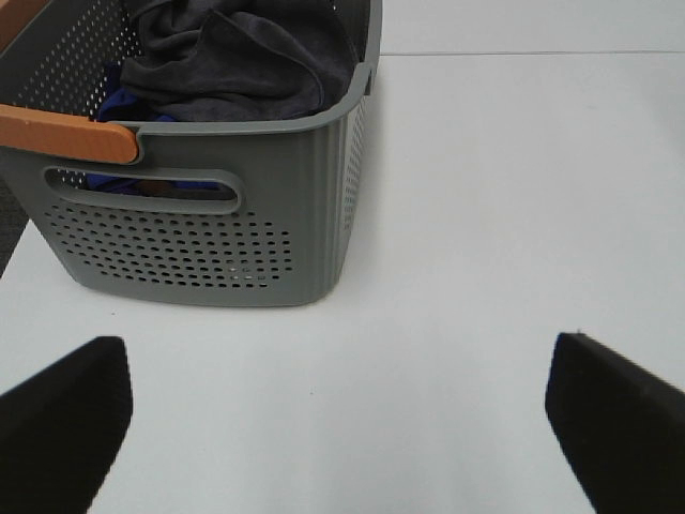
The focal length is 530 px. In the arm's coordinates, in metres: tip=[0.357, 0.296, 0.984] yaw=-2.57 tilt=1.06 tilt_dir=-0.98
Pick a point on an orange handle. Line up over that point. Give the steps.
Orange handle: pixel (64, 135)
Going straight down, the gripper lands: below the image
Error right in the image ~ -0.146 m
Error up in the image ~ 0.170 m
Image right, in the arm's axes = (cos(yaw), sin(yaw)) = (cos(-2.57), sin(-2.57)) = (-0.841, -0.541)
Image up, in the arm's axes = (-sin(yaw), cos(yaw)) = (0.541, -0.841)
Move = error right * image right + error up * image up = -0.146 * (-0.841, -0.541) + 0.170 * (0.541, -0.841) = (0.215, -0.064) m
Target = tip + move = (0.357, 0.296) + (0.215, -0.064) = (0.572, 0.232) m
Distance to move = sqrt(0.215**2 + (-0.064)**2) = 0.224 m
Lined up already (within 0.02 m)? 0.224 >= 0.02, so no
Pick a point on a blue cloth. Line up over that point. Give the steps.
Blue cloth: pixel (123, 106)
Going straight down, the gripper lands: below the image
Error right in the image ~ -0.199 m
Error up in the image ~ 0.352 m
Image right, in the arm's axes = (cos(yaw), sin(yaw)) = (cos(-2.57), sin(-2.57)) = (-0.841, -0.541)
Image up, in the arm's axes = (-sin(yaw), cos(yaw)) = (0.541, -0.841)
Move = error right * image right + error up * image up = -0.199 * (-0.841, -0.541) + 0.352 * (0.541, -0.841) = (0.358, -0.188) m
Target = tip + move = (0.357, 0.296) + (0.358, -0.188) = (0.715, 0.108) m
Distance to move = sqrt(0.358**2 + (-0.188)**2) = 0.404 m
Lined up already (within 0.02 m)? 0.404 >= 0.02, so no
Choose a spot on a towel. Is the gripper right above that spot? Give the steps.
Towel: pixel (246, 64)
Going straight down, the gripper lands: below the image
Error right in the image ~ -0.085 m
Error up in the image ~ 0.373 m
Image right, in the arm's axes = (cos(yaw), sin(yaw)) = (cos(-2.57), sin(-2.57)) = (-0.841, -0.541)
Image up, in the arm's axes = (-sin(yaw), cos(yaw)) = (0.541, -0.841)
Move = error right * image right + error up * image up = -0.085 * (-0.841, -0.541) + 0.373 * (0.541, -0.841) = (0.273, -0.268) m
Target = tip + move = (0.357, 0.296) + (0.273, -0.268) = (0.630, 0.028) m
Distance to move = sqrt(0.273**2 + (-0.268)**2) = 0.383 m
Lined up (within 0.02 m)? 0.383 >= 0.02, so no
